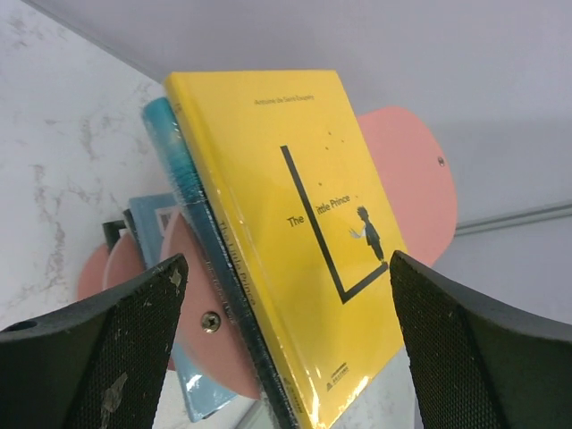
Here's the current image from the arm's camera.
Of the two, pixel (x=442, y=304) and pixel (x=11, y=220), the one nearest the camera is pixel (x=442, y=304).
The depth at pixel (x=311, y=27) is 19.2in.
The depth at pixel (x=323, y=355) is 8.2in.
The distance from the camera to pixel (x=427, y=67) comes out to 20.4in.
Looking through the camera, pixel (x=37, y=284) is about 17.8in away.
The z-distance from the camera to pixel (x=57, y=189) is 19.4in.
